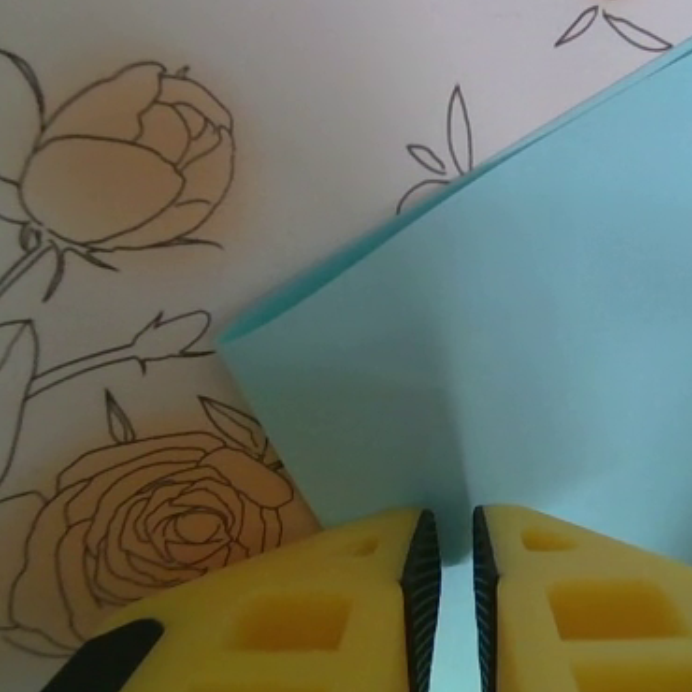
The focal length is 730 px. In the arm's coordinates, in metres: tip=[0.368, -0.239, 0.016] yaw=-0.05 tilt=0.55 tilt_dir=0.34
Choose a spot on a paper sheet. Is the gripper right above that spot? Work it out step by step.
Paper sheet: at (638, 305)
Going straight down, the gripper lands at: (447, 532)
Offset right in the picture ≈ 0.030 m
Offset up in the picture ≈ 0.027 m
Picture right, in the arm's axes = (cos(yaw), sin(yaw)) = (cos(-0.05), sin(-0.05)) = (0.999, -0.050)
Picture up, in the arm's axes = (-sin(yaw), cos(yaw)) = (0.050, 0.999)
Move = offset right × picture right + offset up × picture up = 0.030 × (0.999, -0.050) + 0.027 × (0.050, 0.999) = (0.031, 0.025) m
Target = tip + move = (0.368, -0.239) + (0.031, 0.025) = (0.399, -0.214) m
Length of the move = √(0.031² + 0.025²) = 0.040 m
Lined up (within 0.02 m)? 0.040 ≥ 0.02, so no
